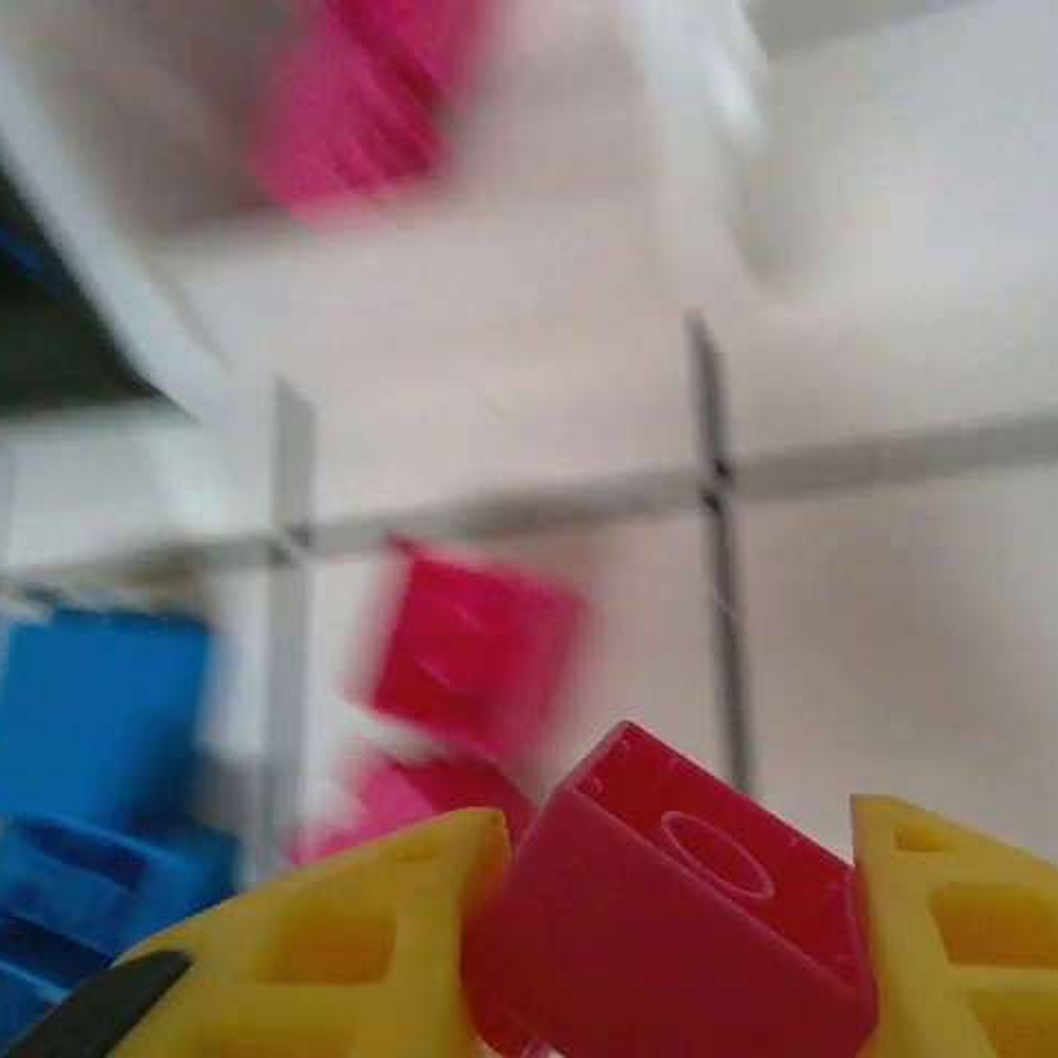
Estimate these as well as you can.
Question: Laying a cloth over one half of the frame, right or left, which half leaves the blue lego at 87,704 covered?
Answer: Left

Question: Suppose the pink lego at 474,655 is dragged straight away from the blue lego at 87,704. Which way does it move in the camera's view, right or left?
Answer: Right

